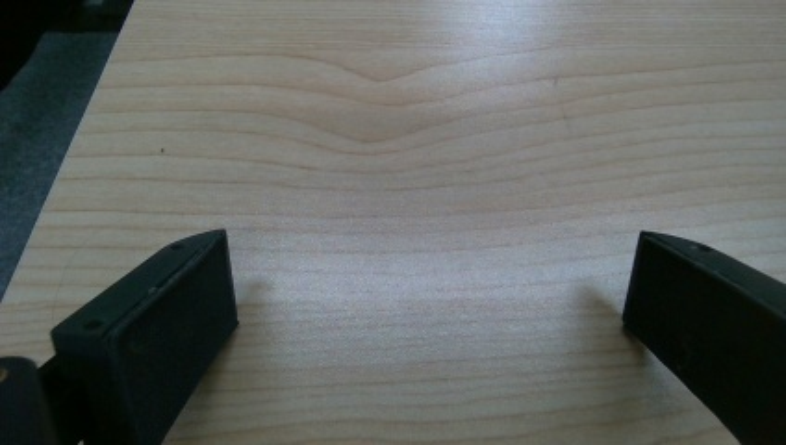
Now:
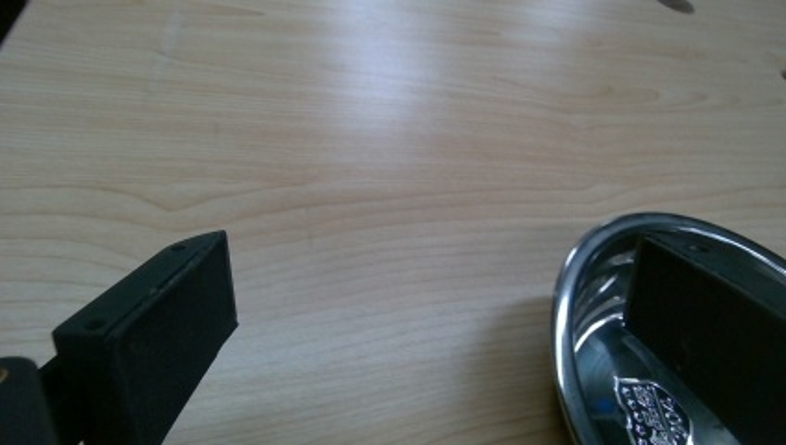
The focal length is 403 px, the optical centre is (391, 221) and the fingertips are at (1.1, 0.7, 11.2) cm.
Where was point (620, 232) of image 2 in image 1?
out of view
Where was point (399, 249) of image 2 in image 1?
[700, 137]
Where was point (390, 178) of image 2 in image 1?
[665, 43]
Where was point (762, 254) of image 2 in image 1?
out of view
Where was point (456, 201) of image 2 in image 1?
[779, 72]
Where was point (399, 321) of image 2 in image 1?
[721, 238]
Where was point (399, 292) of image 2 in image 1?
[713, 197]
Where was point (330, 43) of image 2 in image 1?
out of view
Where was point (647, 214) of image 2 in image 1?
out of view
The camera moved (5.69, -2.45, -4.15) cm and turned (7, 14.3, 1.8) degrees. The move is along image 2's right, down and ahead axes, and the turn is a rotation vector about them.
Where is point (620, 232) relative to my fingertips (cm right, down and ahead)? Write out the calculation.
Match in image 1: out of view, so can't triangulate
Depth ≈ 15.8 cm
Right of the camera = (x − centre x) × depth ÷ focal length = (620 − 391) × 15.8 ÷ 403 = 9.0 cm
Down from the camera = (y − centre y) × depth ÷ focal length = (232 − 221) × 15.8 ÷ 403 = 0.4 cm
From the fingertips = (right, down, depth) − fingertips = (9.0, 0.4, 15.8) − (1.1, 0.7, 11.2) = (7.9, -0.3, 4.6) cm
Is that point where the fingertips would close? no
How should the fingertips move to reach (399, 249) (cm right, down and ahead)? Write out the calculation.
Match in image 1: (700, 137)
Lens distortion: small
Without the rotation = (700, 137) rotated by (-7, -14.3, -1.8) degrees = (558, 189)
Parallax in x = 558 − 399 = 159 px
Pixels from centre = 558 − 391 = 167 px
Depth = (focal length × move right − pixels from centre × move ahead) ÷ parallax = (403 × 5.69 − 167 × (-4.15)) ÷ 159 = (2293.07 − (-693.05)) ÷ 159 = 2986.12 ÷ 159 = 18.8 cm
Right of the camera = (x − centre x) × depth ÷ focal length = (399 − 391) × 18.8 ÷ 403 = 0.4 cm
Down from the camera = (y − centre y) × depth ÷ focal length = (249 − 221) × 18.8 ÷ 403 = 1.3 cm
From the fingertips = (right, down, depth) − fingertips = (0.4, 1.3, 18.8) − (1.1, 0.7, 11.2) = (-0.7, 0.6, 7.6) cm
Is that point where the fingertips would close? no
